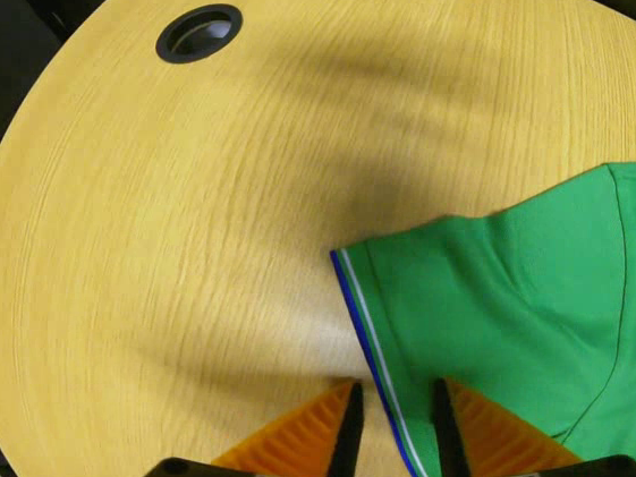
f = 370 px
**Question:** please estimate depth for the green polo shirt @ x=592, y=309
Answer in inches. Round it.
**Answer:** 5

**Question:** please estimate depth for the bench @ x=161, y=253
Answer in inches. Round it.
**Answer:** 6

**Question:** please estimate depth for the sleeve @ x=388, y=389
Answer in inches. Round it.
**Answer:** 5

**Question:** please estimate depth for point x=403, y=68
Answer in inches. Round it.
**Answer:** 6

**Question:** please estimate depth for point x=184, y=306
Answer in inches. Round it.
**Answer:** 6

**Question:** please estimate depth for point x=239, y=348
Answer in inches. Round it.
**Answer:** 6

